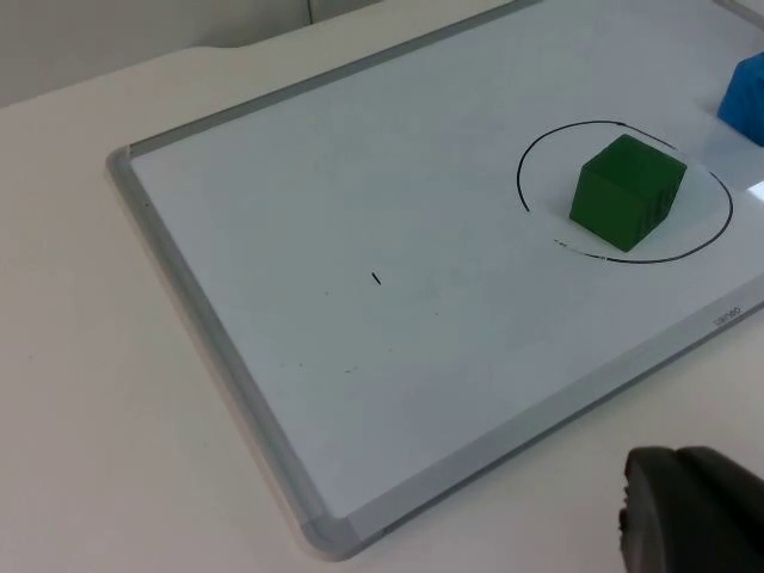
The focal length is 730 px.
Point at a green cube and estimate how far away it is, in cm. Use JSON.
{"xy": [629, 184], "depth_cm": 48.4}
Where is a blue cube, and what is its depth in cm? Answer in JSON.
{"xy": [741, 110], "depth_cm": 57.7}
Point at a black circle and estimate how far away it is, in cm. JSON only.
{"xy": [592, 122], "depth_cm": 60.4}
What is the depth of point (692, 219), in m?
0.529
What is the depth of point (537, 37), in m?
0.686
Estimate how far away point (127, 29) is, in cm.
66.7
